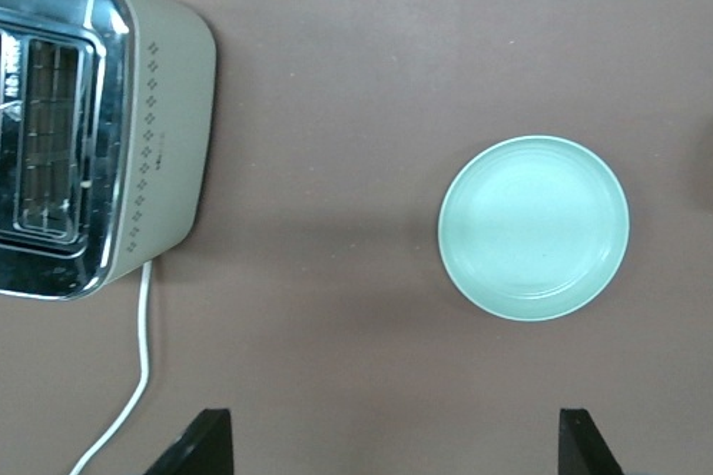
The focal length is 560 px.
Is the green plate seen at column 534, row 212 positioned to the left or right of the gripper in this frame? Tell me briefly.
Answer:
Looks like right.
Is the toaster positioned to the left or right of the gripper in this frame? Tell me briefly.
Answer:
Looks like left.
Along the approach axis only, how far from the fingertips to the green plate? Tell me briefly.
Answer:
Around 43 cm to go.
